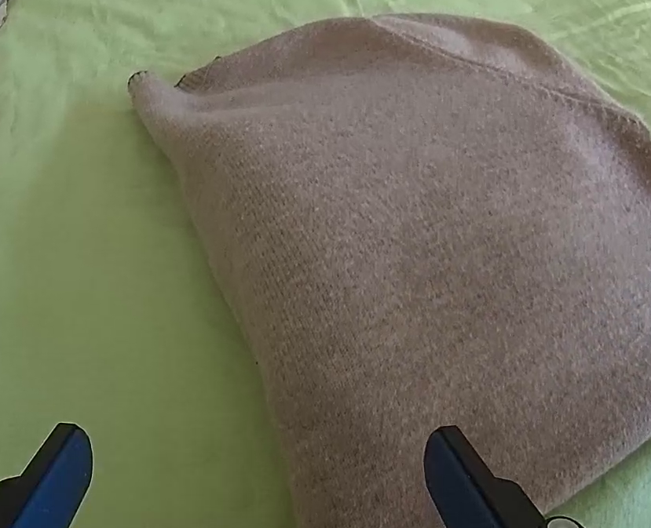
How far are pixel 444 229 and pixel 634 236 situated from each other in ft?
0.309

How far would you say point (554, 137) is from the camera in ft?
0.683

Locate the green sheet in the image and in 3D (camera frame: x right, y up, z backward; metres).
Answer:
(16,321), at (-0.168, -0.030, -0.223)

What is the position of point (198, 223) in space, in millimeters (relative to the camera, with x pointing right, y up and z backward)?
(-57, 18, -211)

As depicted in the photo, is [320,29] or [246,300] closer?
[246,300]

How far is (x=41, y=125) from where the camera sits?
327mm

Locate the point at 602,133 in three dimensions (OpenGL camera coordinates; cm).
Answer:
(14.4, 6.7, -21.2)

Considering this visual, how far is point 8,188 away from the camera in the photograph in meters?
0.290

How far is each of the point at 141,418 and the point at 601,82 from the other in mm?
395

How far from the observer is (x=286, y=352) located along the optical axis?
157mm

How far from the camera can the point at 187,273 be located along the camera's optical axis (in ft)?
0.758

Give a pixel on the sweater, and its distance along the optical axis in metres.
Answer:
(433, 274), 0.169 metres

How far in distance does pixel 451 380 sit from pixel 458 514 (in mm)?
68

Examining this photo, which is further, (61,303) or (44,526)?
(61,303)

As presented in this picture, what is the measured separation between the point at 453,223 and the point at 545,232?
4.0 centimetres

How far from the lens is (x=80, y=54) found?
372 millimetres

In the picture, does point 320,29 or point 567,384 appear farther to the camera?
point 320,29

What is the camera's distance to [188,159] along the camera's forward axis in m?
0.225

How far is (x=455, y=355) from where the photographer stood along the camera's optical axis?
0.156 m
